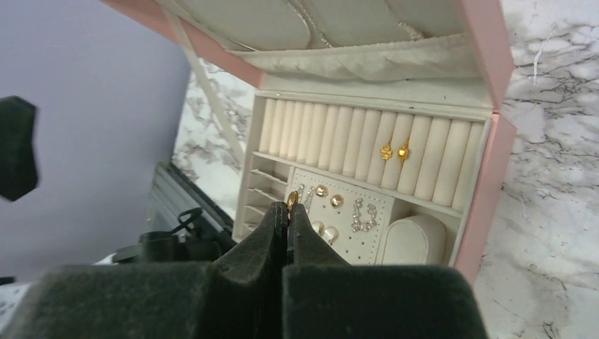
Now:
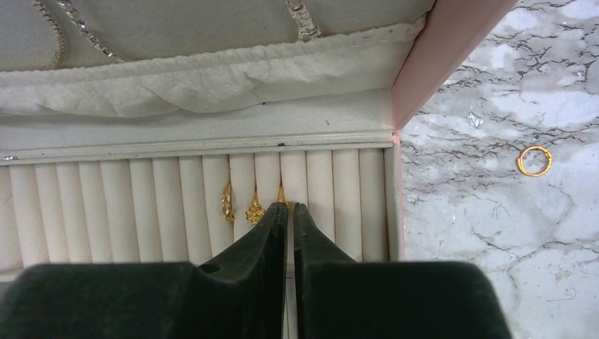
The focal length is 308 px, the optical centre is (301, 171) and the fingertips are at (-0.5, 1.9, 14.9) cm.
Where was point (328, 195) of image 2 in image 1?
[437, 150]
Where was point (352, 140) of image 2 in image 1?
[459, 112]
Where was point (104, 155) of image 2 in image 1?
[317, 100]
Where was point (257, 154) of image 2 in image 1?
[399, 113]
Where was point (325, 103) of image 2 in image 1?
[447, 84]
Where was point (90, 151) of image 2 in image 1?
[311, 96]
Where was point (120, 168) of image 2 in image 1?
[323, 109]
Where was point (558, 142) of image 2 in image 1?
out of view
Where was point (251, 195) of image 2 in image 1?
[388, 140]
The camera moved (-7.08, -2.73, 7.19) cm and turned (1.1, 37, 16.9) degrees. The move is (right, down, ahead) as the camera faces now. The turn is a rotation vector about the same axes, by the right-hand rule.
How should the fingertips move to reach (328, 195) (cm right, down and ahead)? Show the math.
In image 1: (437, 150)
Lens distortion: small
With the camera's turn undone = (437, 150) rotated by (-1.1, -37, -16.9) degrees = (221, 150)
Disparity in x = 221 − 328 = -107 px
Pixels from centre = 221 − 301 = -80 px
Depth = (focal length × move right − pixels from centre × move ahead) / disparity = (308 × (-7.08) − (-80) × 7.19) / (-107) = (-2180.64 − (-575.2)) / (-107) = -1605.44 / (-107) = 15.0 cm
Right of the camera = (x − centre x) × depth / focal length = (328 − 301) × 15.0 / 308 = 1.3 cm
Down from the camera = (y − centre y) × depth / focal length = (195 − 171) × 15.0 / 308 = 1.2 cm
From the fingertips = (right, down, depth) − fingertips = (1.3, 1.2, 15.0) − (-0.5, 1.9, 14.9) = (1.8, -0.7, 0.1) cm
Between the fingers? maybe
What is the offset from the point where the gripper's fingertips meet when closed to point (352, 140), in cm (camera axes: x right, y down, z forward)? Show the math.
In image 1: (459, 112)
Lens distortion: small
With the camera's turn undone = (459, 112) rotated by (-1.1, -37, -16.9) degrees = (229, 112)
Disparity in x = 229 − 352 = -123 px
Pixels from centre = 229 − 301 = -72 px
Depth = (focal length × move right − pixels from centre × move ahead) / disparity = (308 × (-7.08) − (-72) × 7.19) / (-123) = (-2180.64 − (-517.68)) / (-123) = -1662.96 / (-123) = 13.5 cm
Right of the camera = (x − centre x) × depth / focal length = (352 − 301) × 13.5 / 308 = 2.2 cm
Down from the camera = (y − centre y) × depth / focal length = (140 − 171) × 13.5 / 308 = -1.4 cm
From the fingertips = (right, down, depth) − fingertips = (2.2, -1.4, 13.5) − (-0.5, 1.9, 14.9) = (2.7, -3.3, -1.4) cm
Between the fingers? no
